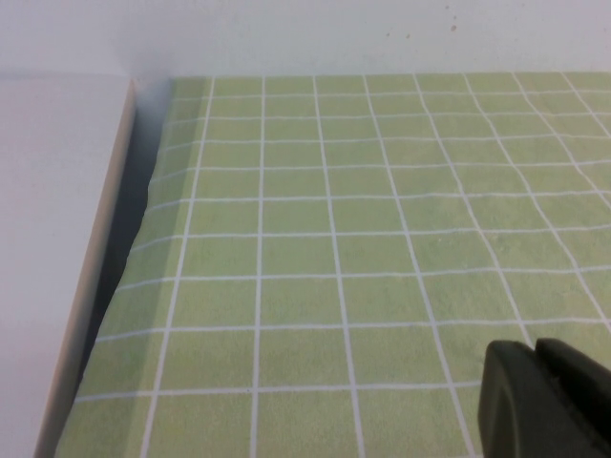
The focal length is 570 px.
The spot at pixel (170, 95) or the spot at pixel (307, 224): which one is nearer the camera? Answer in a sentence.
Between the spot at pixel (170, 95) and the spot at pixel (307, 224), the lens is nearest to the spot at pixel (307, 224).
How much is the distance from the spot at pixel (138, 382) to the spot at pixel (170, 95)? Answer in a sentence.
The segment joining the spot at pixel (138, 382) and the spot at pixel (170, 95) has a length of 34.5 cm.
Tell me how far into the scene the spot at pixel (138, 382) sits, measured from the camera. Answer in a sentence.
The distance between the lens and the spot at pixel (138, 382) is 30.0 cm.
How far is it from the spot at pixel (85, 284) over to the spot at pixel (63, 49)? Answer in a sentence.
The spot at pixel (85, 284) and the spot at pixel (63, 49) are 30.7 cm apart.
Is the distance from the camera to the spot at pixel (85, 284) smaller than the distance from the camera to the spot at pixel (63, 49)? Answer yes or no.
yes
